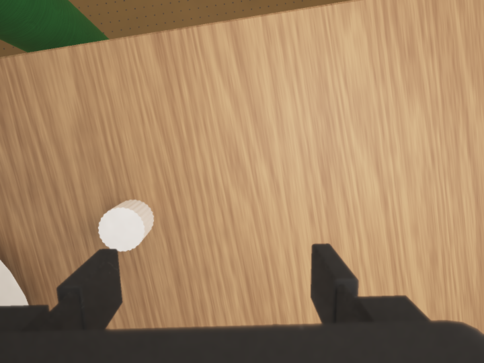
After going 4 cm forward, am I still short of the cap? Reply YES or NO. YES.
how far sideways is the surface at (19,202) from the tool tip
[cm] Left: 16.3 cm.
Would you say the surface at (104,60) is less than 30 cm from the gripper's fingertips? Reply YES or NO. YES.
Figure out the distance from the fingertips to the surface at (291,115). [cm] 16.1 cm.
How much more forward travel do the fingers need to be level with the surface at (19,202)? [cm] 12.0 cm.
